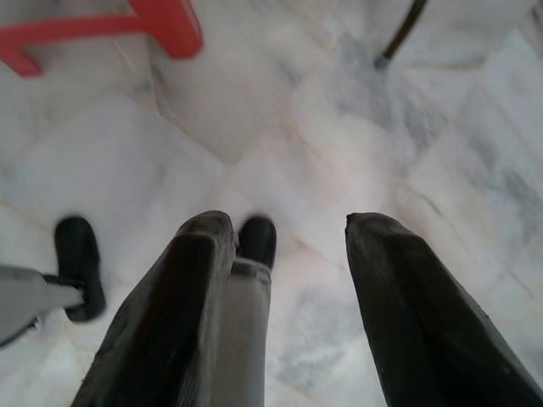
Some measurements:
1. Along the viewing direction, how far away is pixel (339, 30)?
63.6cm
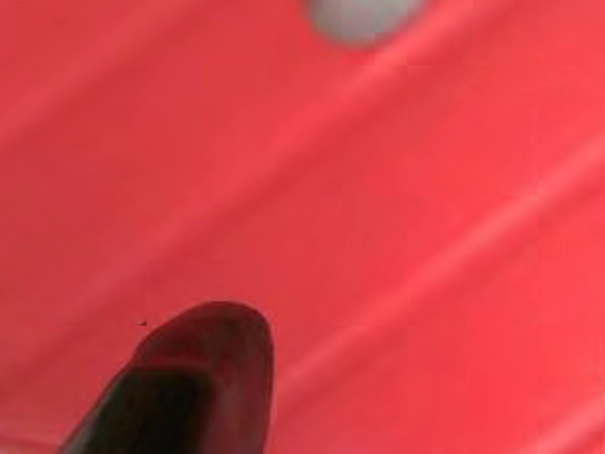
2. Along the viewing direction, how far away is pixel (180, 100)?
21.0cm
